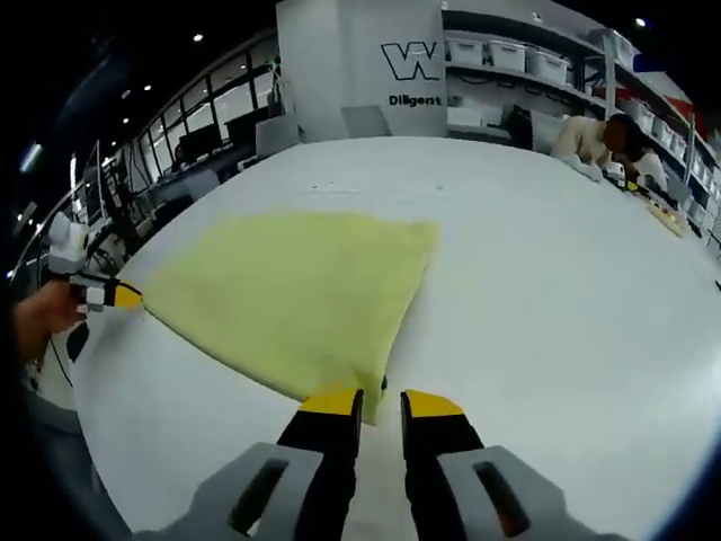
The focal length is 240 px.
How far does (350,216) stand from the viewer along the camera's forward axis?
0.979ft

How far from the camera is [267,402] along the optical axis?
0.136 m

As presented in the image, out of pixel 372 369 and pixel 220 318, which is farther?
pixel 220 318

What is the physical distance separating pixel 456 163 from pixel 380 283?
0.438 metres

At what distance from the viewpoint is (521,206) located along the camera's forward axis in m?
0.307

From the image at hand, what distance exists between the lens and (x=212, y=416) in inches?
4.92

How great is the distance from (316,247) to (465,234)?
0.170 m

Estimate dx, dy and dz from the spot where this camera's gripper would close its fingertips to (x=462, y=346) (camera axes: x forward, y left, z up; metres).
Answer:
(0.029, -0.051, 0.010)

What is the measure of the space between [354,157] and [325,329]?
567mm

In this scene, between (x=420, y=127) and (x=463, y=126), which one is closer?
(x=463, y=126)

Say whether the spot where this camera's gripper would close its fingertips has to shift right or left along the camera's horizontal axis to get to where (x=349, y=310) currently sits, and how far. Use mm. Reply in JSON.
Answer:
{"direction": "left", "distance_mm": 30}

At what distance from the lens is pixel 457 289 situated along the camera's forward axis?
19.8 cm

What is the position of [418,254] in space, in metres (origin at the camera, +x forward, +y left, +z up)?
(0.230, -0.043, 0.028)

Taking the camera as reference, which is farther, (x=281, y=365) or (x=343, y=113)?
(x=343, y=113)

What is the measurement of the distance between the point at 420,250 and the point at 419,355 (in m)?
0.116

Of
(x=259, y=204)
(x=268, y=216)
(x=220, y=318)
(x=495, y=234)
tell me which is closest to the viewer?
(x=220, y=318)

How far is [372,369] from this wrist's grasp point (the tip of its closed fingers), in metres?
0.016

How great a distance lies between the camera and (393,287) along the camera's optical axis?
0.191 m

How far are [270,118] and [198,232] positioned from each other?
2093 mm

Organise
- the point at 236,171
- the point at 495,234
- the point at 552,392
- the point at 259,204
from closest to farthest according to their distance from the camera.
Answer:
the point at 552,392
the point at 495,234
the point at 259,204
the point at 236,171

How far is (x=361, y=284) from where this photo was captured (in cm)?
19.9

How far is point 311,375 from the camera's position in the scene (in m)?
0.142

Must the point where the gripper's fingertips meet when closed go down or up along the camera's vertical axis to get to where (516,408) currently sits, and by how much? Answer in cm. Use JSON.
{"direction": "down", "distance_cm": 2.4}

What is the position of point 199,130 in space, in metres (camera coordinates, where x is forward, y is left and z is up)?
(1.737, 2.009, 1.754)

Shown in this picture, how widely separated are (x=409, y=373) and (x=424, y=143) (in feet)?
2.484

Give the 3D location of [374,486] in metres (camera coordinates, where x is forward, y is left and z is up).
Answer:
(0.095, 0.000, -0.111)

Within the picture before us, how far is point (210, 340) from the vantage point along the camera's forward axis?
17.4 centimetres
